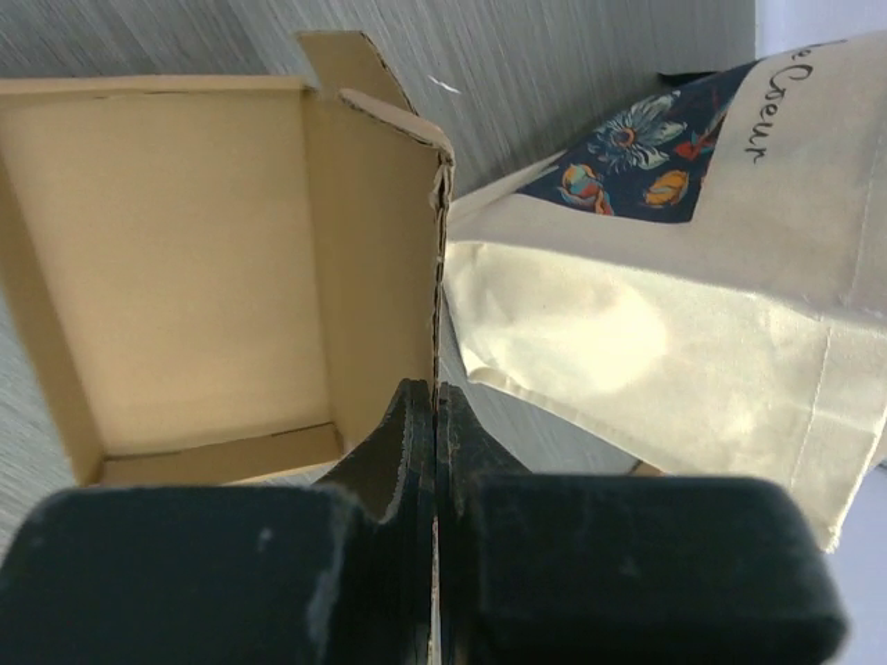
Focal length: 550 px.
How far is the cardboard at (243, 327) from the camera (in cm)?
27.6
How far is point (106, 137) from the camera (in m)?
0.235
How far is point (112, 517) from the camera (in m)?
0.033
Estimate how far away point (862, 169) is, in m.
0.213
